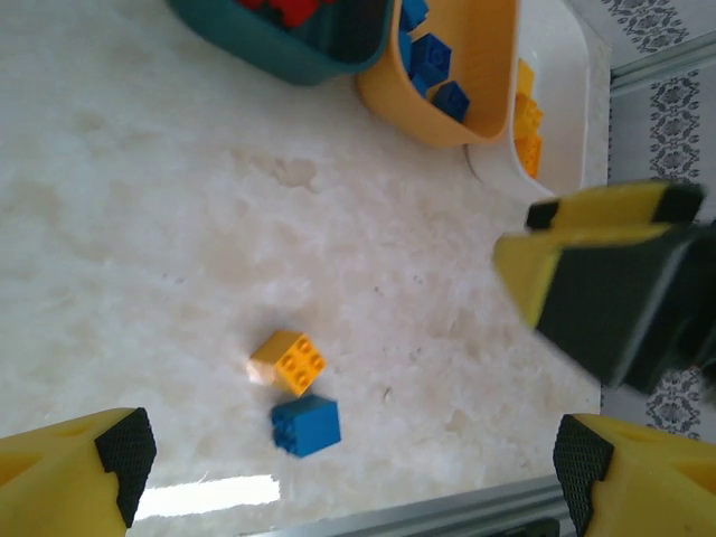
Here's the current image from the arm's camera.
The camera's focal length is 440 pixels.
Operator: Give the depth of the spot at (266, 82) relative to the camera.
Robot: ~13.6 inches
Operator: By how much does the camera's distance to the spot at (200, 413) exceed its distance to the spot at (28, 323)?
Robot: ~2.3 inches
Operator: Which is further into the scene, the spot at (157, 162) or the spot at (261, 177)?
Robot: the spot at (261, 177)
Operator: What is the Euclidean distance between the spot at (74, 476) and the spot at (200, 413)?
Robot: ~9.8 inches
